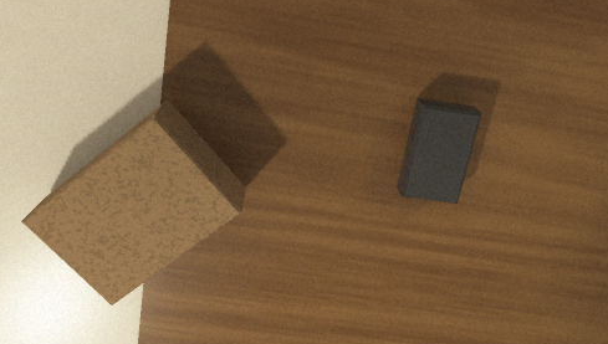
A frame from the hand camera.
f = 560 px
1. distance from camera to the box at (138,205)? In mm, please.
201 millimeters.
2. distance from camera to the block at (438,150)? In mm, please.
208 millimeters.
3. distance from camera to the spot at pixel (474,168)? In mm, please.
224 millimeters.
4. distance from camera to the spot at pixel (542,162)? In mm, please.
223 millimeters.
